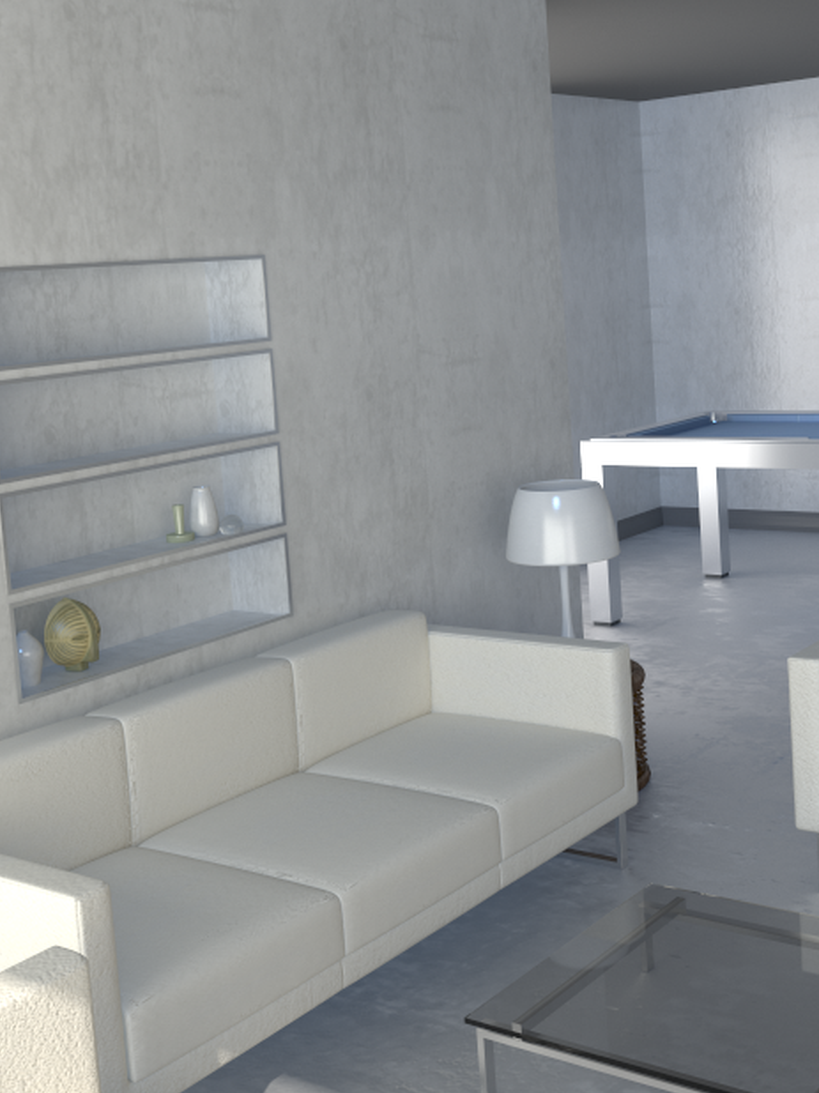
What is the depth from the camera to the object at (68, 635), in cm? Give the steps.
Opposite edges: (71, 598), (71, 671)
Real span parallel to the image plane ≈ 17.7 cm
Apparent span = 671 - 598 = 73 px
Focal length ≈ 1570 px
Distance from the camera = focal length × real span / apparent span = 1570 × 17.7 / 73 = 380.7 cm
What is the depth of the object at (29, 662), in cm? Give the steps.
Opposite edges: (26, 629), (33, 690)
Real span parallel to the image plane ≈ 14.5 cm
Apparent span = √((33 - 26)² + (690 - 629)²) = 61 px
Distance from the camera = focal length × real span / apparent span = 1570 × 14.5 / 61 = 373.2 cm
